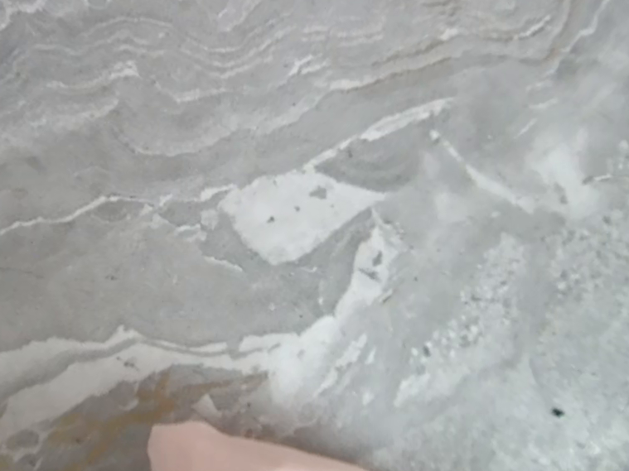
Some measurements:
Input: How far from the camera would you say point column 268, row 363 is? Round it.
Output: 5 in
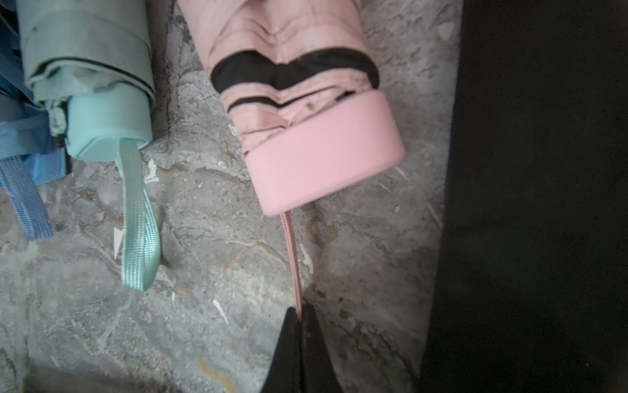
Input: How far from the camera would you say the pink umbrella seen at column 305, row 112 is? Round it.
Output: 3 in
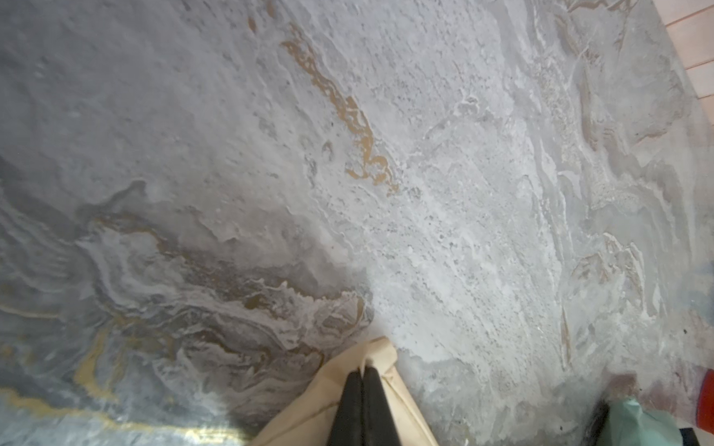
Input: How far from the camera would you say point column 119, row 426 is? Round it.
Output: 3 in
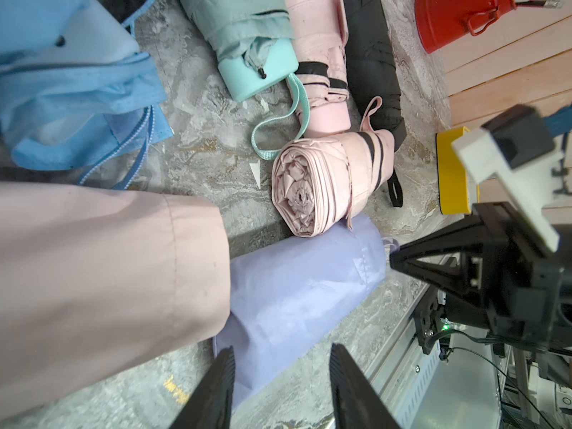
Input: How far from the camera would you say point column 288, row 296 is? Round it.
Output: 6 in
